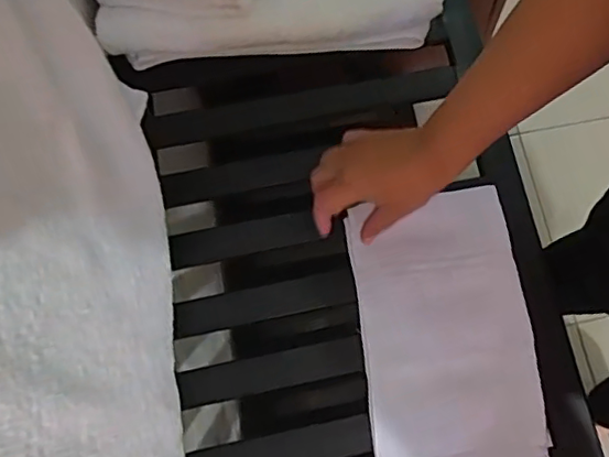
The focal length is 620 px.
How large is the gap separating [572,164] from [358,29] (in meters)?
0.694

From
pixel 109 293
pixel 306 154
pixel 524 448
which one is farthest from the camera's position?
pixel 306 154

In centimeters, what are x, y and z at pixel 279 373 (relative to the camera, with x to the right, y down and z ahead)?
(-1.9, 12.8, 58.9)

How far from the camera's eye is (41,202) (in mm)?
397

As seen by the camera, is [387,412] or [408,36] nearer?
[387,412]

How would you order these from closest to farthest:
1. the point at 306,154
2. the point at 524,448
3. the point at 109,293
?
the point at 109,293
the point at 524,448
the point at 306,154

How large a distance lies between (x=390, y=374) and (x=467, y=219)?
161 mm

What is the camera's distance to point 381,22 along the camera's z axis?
0.609 metres

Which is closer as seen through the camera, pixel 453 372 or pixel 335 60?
pixel 453 372

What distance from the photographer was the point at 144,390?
482mm

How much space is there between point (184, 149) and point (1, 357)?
37.4cm

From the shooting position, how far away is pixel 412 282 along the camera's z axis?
0.588 metres

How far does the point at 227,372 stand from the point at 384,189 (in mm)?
223

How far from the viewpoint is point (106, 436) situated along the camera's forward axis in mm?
395

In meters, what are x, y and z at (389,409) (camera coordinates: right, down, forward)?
(0.078, 0.156, 0.565)

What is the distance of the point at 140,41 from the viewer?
2.116 feet

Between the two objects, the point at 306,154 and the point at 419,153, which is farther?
the point at 306,154

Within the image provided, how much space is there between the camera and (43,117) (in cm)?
40.5

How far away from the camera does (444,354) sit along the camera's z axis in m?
0.570

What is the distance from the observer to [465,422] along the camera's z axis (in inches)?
21.85

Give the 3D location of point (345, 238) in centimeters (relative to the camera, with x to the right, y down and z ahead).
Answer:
(4.1, 0.8, 59.8)

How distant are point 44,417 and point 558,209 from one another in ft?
3.482

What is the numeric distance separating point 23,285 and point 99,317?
0.084 meters
